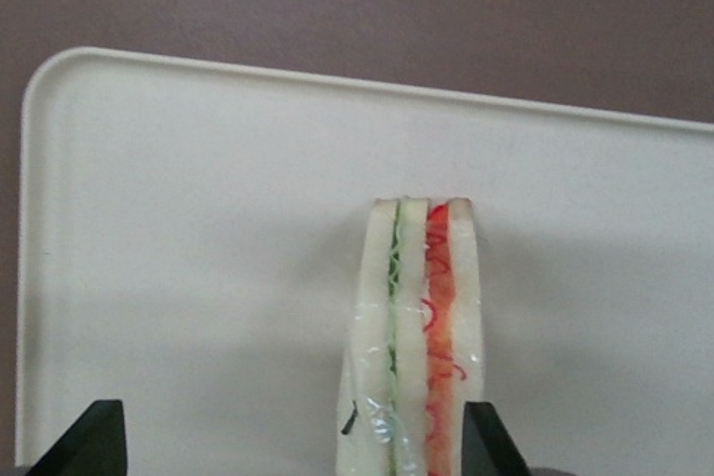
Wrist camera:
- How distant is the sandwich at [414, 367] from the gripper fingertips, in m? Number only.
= 0.063
